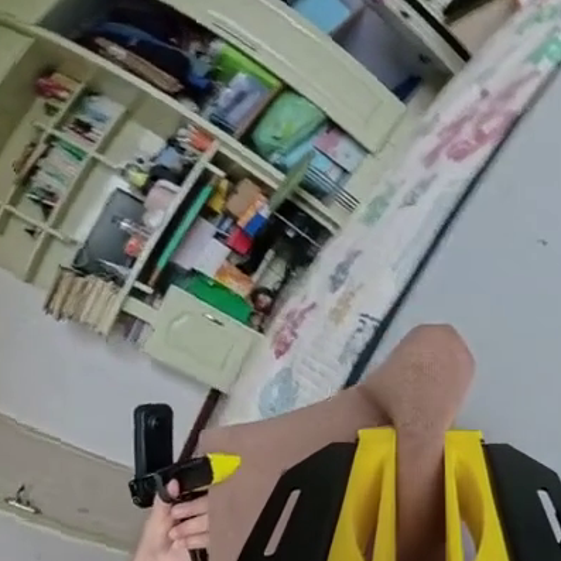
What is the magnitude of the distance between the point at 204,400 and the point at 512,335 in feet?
10.191

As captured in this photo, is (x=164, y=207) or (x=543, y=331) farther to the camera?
(x=164, y=207)

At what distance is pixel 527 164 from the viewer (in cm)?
43.3

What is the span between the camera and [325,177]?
278.8 centimetres

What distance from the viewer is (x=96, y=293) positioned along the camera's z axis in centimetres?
257.2

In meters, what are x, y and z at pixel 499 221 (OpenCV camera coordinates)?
(0.230, -0.079, 0.407)

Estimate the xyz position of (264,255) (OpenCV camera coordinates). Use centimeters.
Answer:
(-11.6, -18.6, 306.3)

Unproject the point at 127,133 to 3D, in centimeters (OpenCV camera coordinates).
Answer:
(-112.4, -109.6, 290.7)

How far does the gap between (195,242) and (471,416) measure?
106.54 inches

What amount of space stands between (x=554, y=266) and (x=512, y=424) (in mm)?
151

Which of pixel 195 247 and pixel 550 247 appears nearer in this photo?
pixel 550 247

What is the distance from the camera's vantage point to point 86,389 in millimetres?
3009

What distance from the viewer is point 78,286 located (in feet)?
8.285

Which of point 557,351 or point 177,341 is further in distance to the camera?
point 177,341

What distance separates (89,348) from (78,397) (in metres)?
0.401

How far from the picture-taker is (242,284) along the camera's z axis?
295.0 centimetres

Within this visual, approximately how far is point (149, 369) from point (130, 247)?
36.84 inches

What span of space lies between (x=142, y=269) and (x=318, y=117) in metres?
1.420

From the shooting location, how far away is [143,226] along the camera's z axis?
2645 mm

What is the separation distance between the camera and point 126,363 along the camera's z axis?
3024mm

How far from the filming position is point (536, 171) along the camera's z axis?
1.335ft
